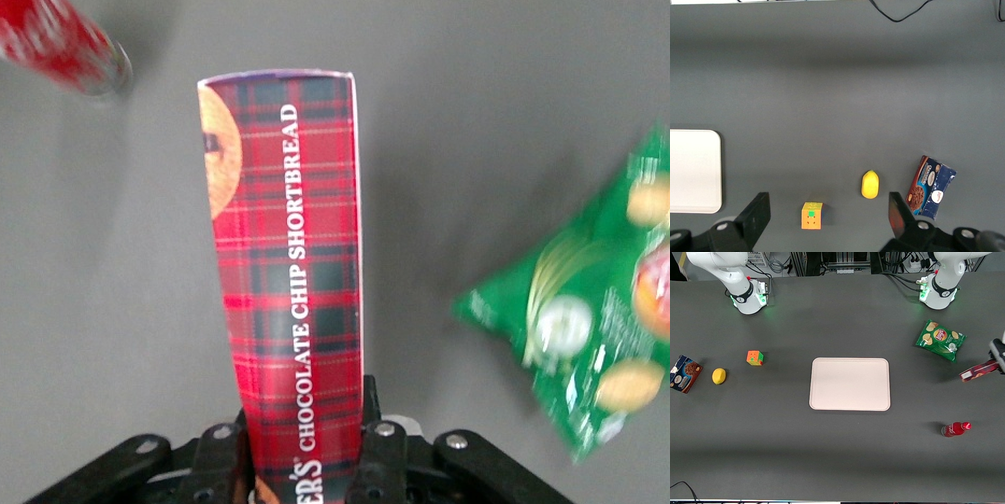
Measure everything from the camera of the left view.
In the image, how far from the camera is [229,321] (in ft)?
0.391

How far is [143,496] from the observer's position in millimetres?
102

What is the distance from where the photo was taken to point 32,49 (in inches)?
10.29

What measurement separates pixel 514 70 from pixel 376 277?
0.199 metres

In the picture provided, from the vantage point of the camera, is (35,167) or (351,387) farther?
(35,167)

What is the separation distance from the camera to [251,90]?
0.340 ft

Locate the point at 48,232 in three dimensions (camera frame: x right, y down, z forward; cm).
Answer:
(-22.5, -1.6, 33.0)

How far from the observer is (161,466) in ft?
0.349

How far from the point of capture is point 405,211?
0.335 metres

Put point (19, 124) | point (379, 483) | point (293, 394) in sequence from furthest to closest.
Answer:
1. point (19, 124)
2. point (293, 394)
3. point (379, 483)

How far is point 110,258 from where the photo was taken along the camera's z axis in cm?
33.3

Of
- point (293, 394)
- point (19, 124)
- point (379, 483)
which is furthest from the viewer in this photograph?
point (19, 124)

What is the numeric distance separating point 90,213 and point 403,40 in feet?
0.921

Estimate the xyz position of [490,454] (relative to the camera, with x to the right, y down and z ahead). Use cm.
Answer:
(3.8, 5.0, 10.1)

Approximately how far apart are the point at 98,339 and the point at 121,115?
0.178 meters

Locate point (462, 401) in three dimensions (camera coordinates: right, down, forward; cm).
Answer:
(10.8, 12.6, 34.7)

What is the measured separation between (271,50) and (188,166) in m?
0.111

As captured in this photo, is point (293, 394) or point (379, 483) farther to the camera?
point (293, 394)

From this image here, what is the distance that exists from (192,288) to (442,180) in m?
0.218

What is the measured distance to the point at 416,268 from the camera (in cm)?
33.9

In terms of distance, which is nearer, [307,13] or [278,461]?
[278,461]

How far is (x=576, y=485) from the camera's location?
35.7 centimetres

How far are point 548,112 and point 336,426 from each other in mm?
322
